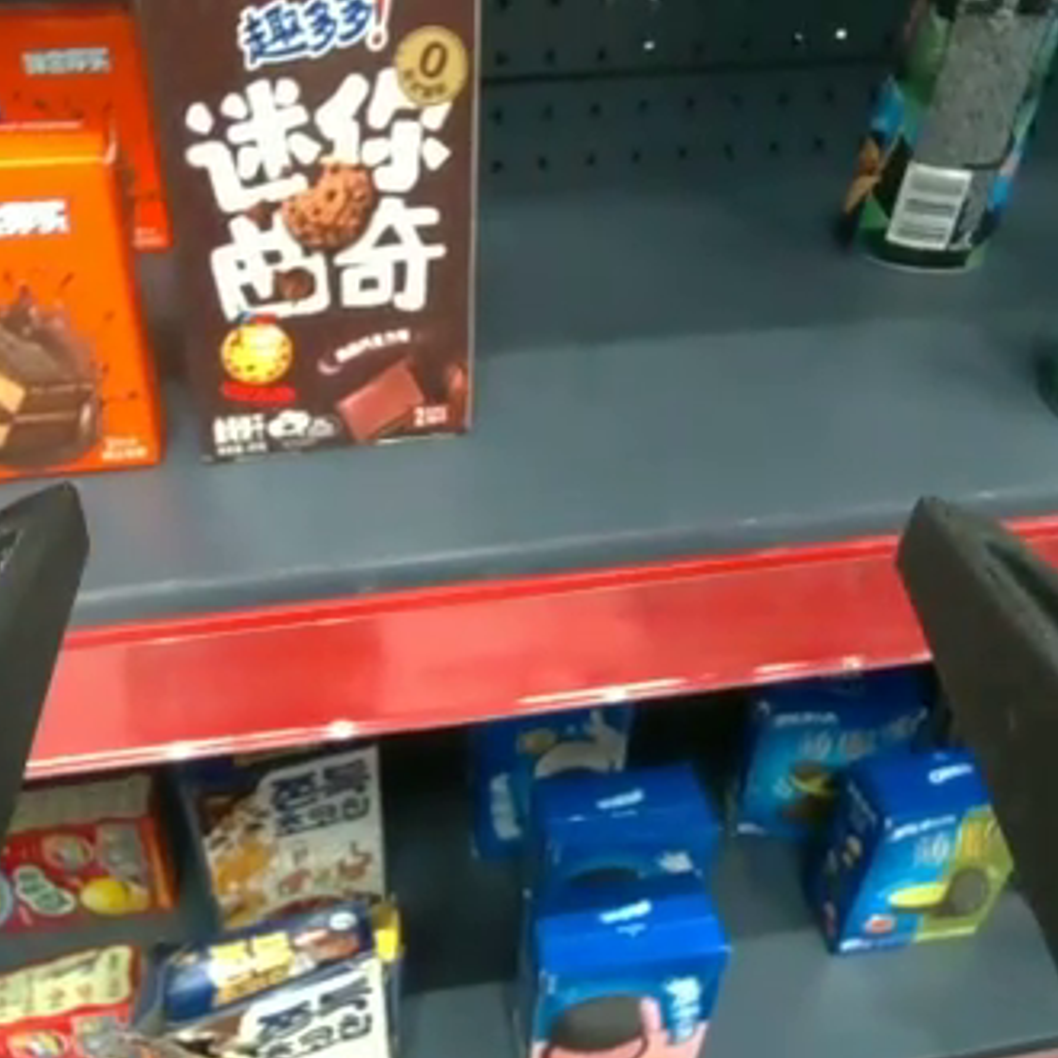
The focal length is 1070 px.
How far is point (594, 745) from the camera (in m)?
0.664
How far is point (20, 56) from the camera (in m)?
0.423
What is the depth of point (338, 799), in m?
0.606
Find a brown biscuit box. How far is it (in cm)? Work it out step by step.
Location: (315, 91)
Endpoints: (174, 229), (472, 229)
Size in the image = 472 - 174 = 298 px
True size: about 8.7 cm
Depth = focal length * true size / size in the image = 1070 * 8.7 / 298 = 31.2 cm
